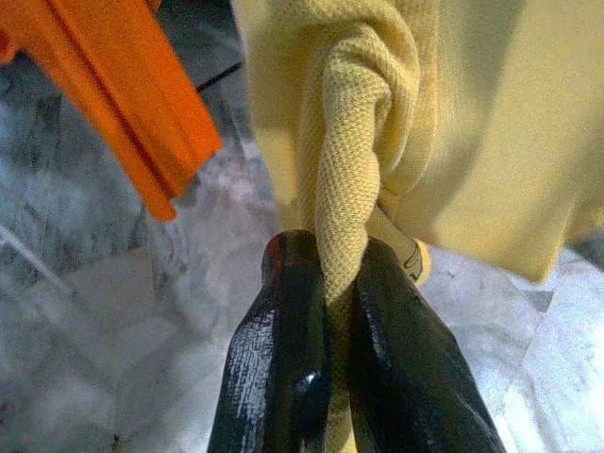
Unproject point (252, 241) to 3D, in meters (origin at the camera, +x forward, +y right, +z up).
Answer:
(0.875, -0.119, -0.031)

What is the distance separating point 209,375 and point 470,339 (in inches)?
19.78

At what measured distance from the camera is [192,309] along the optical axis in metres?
0.813

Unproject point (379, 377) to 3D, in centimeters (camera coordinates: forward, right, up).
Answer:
(6.0, 1.2, -2.3)

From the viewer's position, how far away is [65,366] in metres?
0.805

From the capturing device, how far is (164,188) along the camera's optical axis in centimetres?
81.1

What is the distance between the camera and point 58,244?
0.959 meters

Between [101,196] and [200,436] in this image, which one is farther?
[101,196]

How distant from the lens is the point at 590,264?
0.759 m

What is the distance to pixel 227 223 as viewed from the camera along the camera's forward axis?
2.996 feet

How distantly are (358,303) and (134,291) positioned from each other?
894 millimetres

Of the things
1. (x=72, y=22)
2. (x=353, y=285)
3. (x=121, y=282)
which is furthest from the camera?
(x=121, y=282)

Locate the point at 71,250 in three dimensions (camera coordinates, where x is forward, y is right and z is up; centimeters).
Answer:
(94.4, -57.9, -5.7)

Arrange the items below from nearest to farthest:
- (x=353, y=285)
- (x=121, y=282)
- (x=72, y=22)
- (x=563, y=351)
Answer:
(x=353, y=285)
(x=72, y=22)
(x=563, y=351)
(x=121, y=282)

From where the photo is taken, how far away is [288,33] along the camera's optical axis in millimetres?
70

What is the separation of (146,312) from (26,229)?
46.8cm

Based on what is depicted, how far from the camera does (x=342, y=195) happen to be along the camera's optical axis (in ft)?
0.228

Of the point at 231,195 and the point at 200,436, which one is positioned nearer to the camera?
the point at 200,436

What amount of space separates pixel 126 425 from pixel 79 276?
0.375m

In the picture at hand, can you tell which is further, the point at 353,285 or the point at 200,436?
the point at 200,436

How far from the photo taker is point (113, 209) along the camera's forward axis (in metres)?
1.000

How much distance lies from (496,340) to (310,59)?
77.6cm

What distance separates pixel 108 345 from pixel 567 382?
35.21 inches
